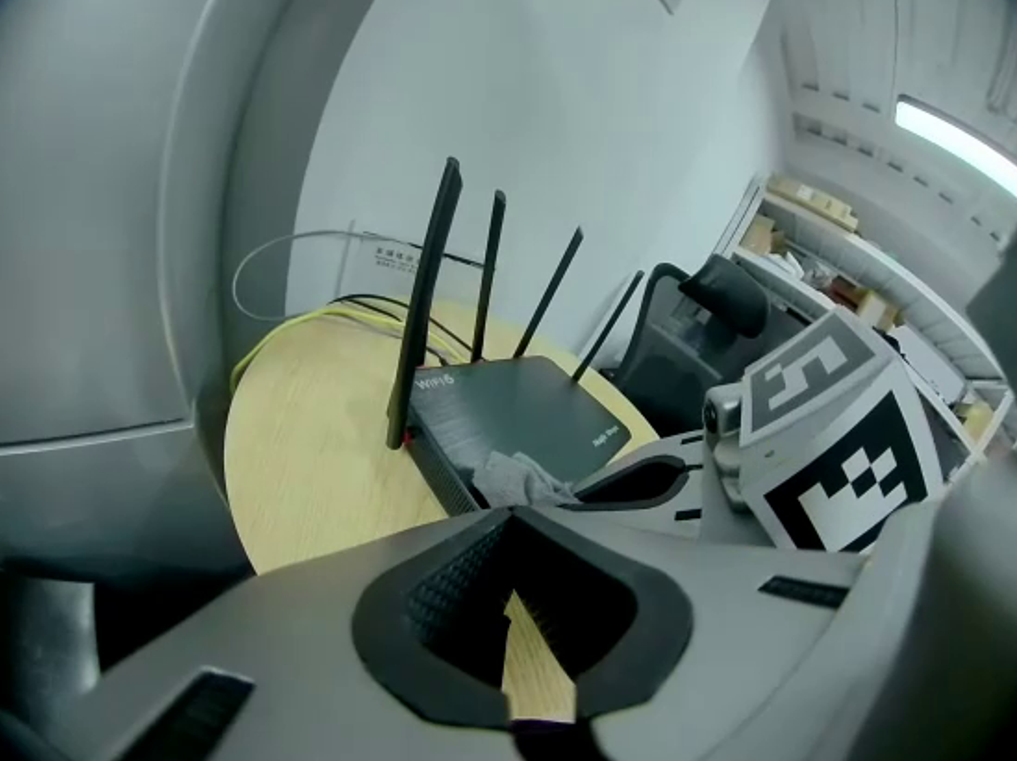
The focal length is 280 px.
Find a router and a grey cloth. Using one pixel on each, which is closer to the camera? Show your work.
Router: at (508, 406), depth ≈ 27.9 cm
Grey cloth: at (508, 482), depth ≈ 18.1 cm
Comparison: 18.1 < 27.9
Closer: grey cloth
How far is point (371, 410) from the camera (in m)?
0.25
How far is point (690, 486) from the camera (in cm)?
11.9
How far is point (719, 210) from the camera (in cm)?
128.2
